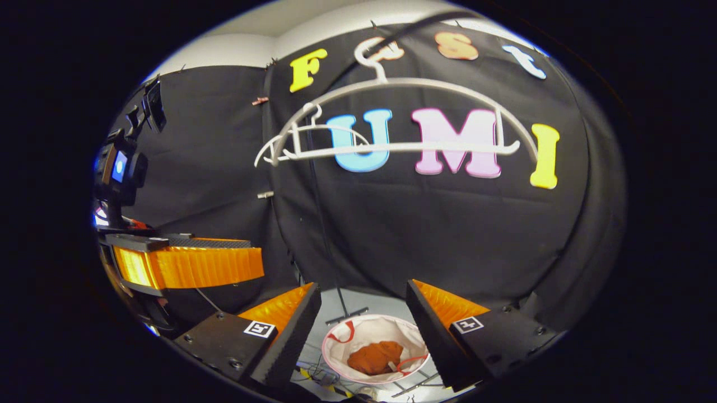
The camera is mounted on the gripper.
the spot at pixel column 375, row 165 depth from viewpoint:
0.753 meters
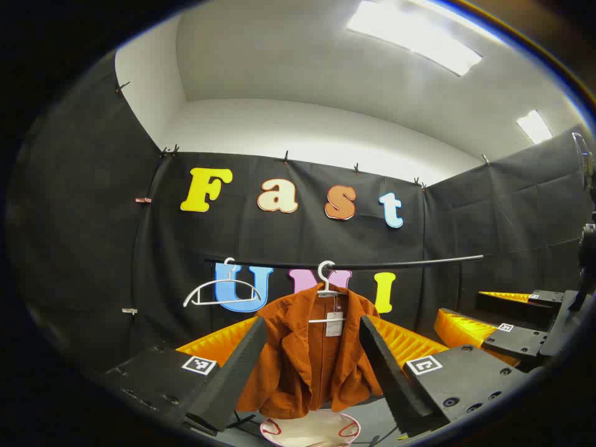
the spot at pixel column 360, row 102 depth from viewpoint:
1.841 meters
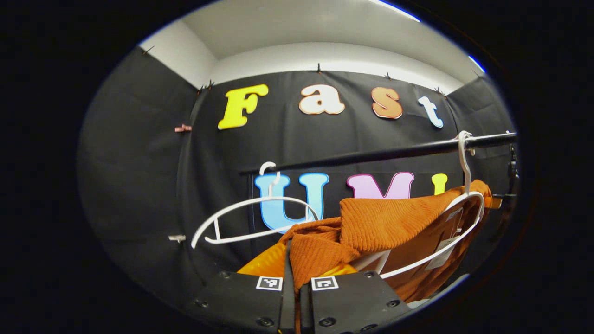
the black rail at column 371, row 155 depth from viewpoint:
0.193 meters
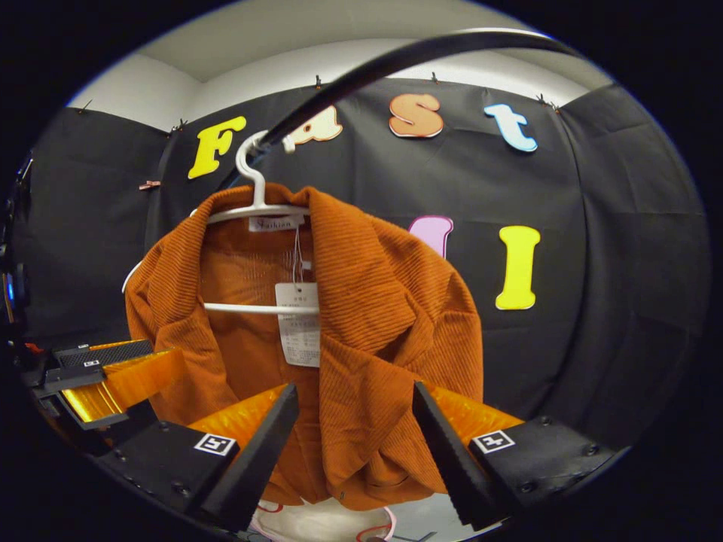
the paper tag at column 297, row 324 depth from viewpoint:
0.208 meters
